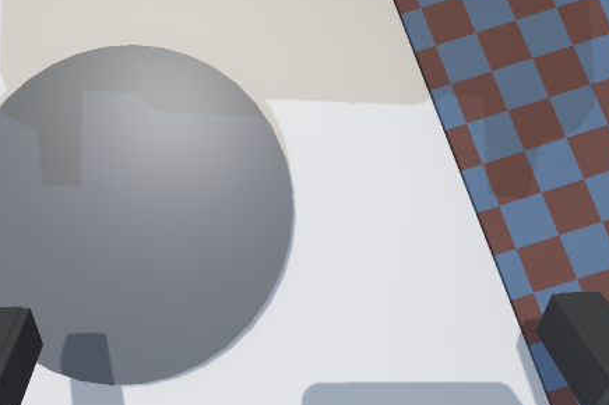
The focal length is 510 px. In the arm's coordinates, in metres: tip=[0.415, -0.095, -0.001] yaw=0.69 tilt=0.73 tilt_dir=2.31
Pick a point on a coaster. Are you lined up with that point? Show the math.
Coaster: pixel (127, 212)
Going straight down, the gripper lands at: (286, 303)
Offset right in the image ≈ -0.042 m
Offset up in the image ≈ 0.026 m
Image right, in the arm's axes = (cos(yaw), sin(yaw)) = (cos(0.69), sin(0.69)) = (0.771, 0.637)
Image up, in the arm's axes = (-sin(yaw), cos(yaw)) = (-0.637, 0.771)
Move = offset right × image right + offset up × image up = -0.042 × (0.771, 0.637) + 0.026 × (-0.637, 0.771) = (-0.049, -0.007) m
New position = tip + move = (0.415, -0.095) + (-0.049, -0.007) = (0.366, -0.102) m
Length of the move = √((-0.049)² + (-0.007)²) = 0.049 m
Lined up (within 0.02 m)? 0.049 ≥ 0.02, so no
